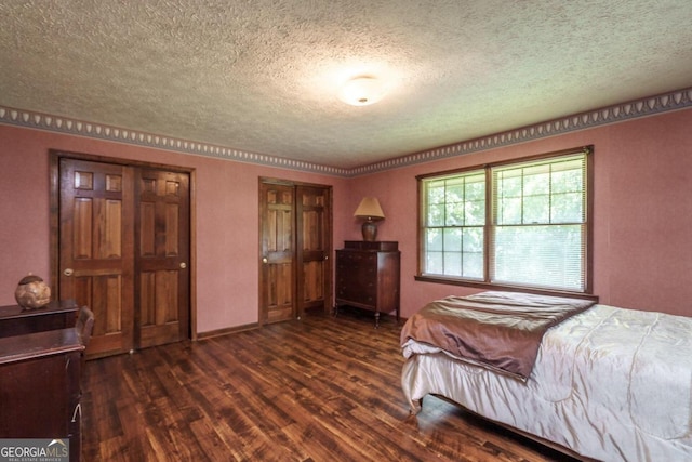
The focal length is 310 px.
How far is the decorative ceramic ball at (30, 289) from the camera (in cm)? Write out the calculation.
Endpoints: (14, 293), (51, 293)
Actual size ~ 25.8 cm
Size in the image = 51 - 14 = 37 px
Depth = focal length * actual size / size in the image = 310 * 25.8 / 37 = 216.2 cm
